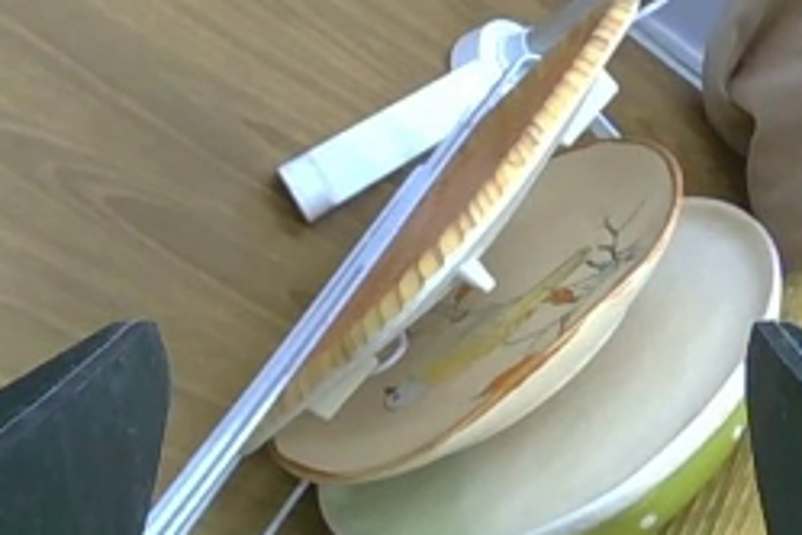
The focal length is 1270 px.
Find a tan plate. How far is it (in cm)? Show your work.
Location: (571, 262)
Endpoints: (351, 481), (672, 160)
Size in pixels = sqrt((672 - 351)^2 + (481 - 160)^2) = 454 px
Actual size ≈ 17.0 cm
Distance from the camera = focal length * actual size / size in pixels = 1270 * 17.0 / 454 = 47.6 cm
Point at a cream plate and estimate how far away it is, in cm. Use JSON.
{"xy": [665, 378], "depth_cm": 45.4}
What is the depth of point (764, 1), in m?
0.761
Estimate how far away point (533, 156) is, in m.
0.391
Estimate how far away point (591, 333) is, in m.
0.429
